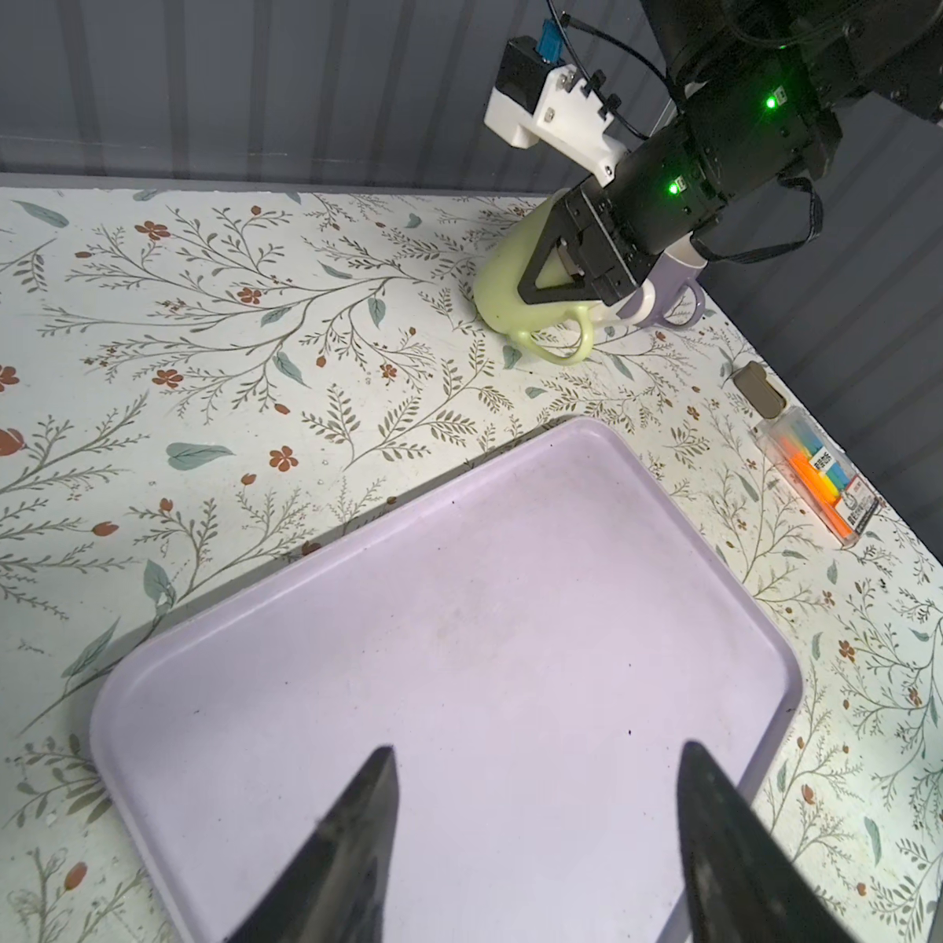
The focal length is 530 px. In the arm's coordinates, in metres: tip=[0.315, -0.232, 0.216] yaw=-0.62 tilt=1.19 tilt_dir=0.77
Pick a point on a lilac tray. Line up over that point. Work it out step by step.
Lilac tray: at (528, 630)
Going straight down, the gripper lands at: (350, 874)
Error right in the picture ≈ 0.086 m
Error up in the picture ≈ 0.120 m
Picture right, in the arm's axes = (cos(yaw), sin(yaw)) = (cos(-0.62), sin(-0.62)) = (0.814, -0.581)
Picture up, in the arm's axes = (-sin(yaw), cos(yaw)) = (0.581, 0.814)
Move = error right * picture right + error up * picture up = 0.086 * (0.814, -0.581) + 0.120 * (0.581, 0.814) = (0.140, 0.048) m
New position = tip + move = (0.315, -0.232) + (0.140, 0.048) = (0.455, -0.184) m
Distance to move = sqrt(0.140^2 + 0.048^2) = 0.148 m
Lined up already (within 0.02 m)? 0.148 >= 0.02, so no
